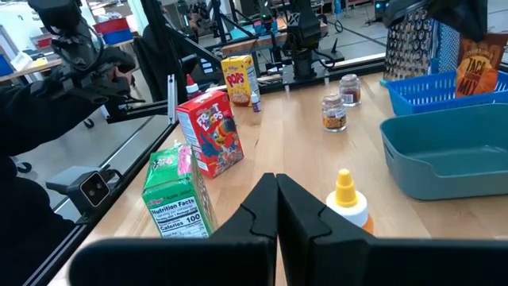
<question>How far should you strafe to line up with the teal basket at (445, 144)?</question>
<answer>Probably 24.0cm right.</answer>
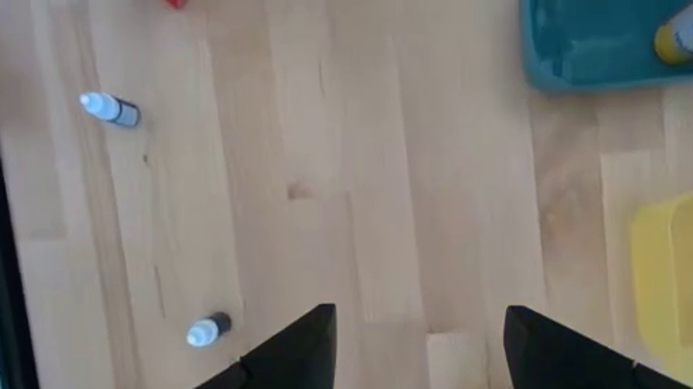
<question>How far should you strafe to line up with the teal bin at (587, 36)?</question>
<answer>Probably 13.6cm right.</answer>
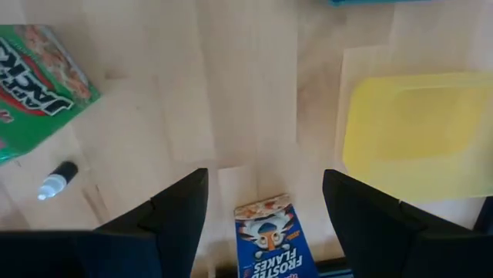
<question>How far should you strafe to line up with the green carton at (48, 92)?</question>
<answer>Probably 15.3cm left.</answer>
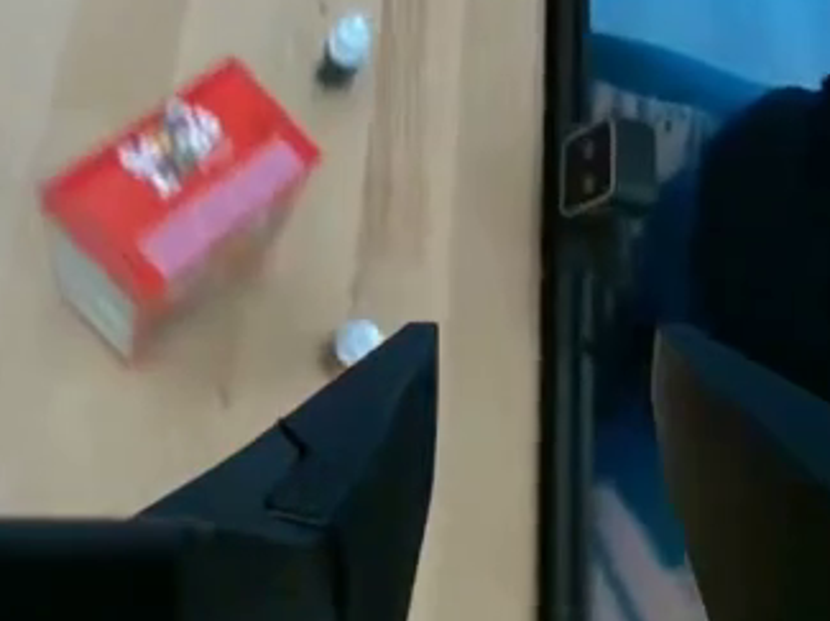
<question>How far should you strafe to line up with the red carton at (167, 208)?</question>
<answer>Probably 9.5cm left.</answer>
